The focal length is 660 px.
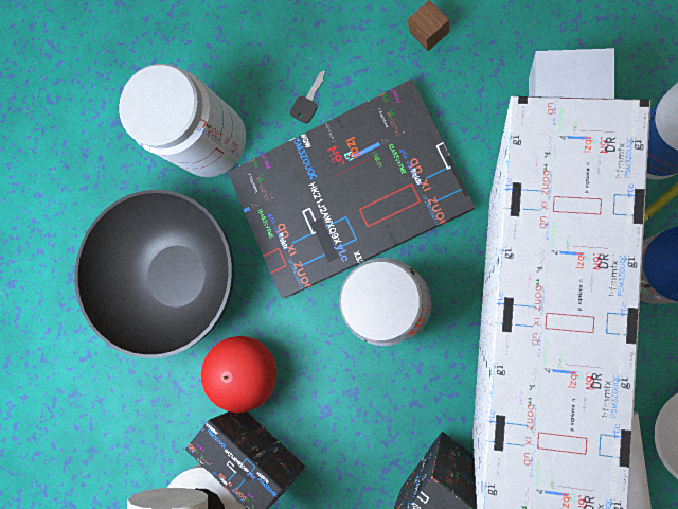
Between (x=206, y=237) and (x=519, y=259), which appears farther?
(x=206, y=237)

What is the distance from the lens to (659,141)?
0.473 m

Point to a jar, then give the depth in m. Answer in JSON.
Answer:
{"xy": [181, 120], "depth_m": 0.512}

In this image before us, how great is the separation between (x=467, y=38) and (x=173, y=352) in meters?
0.380

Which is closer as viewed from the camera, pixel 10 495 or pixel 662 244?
pixel 662 244

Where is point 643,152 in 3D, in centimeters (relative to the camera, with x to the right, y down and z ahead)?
(13.6, -4.6, 29.3)

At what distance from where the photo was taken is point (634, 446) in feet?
1.687

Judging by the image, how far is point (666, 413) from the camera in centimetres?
52.3

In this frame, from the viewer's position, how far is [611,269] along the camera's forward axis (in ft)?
0.955

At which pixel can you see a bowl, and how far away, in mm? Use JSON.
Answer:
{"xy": [154, 274], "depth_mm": 626}

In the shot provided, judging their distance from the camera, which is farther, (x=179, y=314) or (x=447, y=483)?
(x=179, y=314)

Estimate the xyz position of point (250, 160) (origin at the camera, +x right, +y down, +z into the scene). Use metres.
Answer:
(-0.082, -0.087, 0.610)

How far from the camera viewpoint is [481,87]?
0.587 m

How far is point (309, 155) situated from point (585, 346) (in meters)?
0.361

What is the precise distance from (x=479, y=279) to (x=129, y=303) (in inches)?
12.73

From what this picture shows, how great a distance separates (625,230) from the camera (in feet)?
0.956

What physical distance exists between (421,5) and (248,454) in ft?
1.382

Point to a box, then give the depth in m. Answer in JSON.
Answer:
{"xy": [245, 459], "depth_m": 0.517}

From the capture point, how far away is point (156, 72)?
20.48 inches

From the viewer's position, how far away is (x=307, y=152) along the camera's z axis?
0.599m
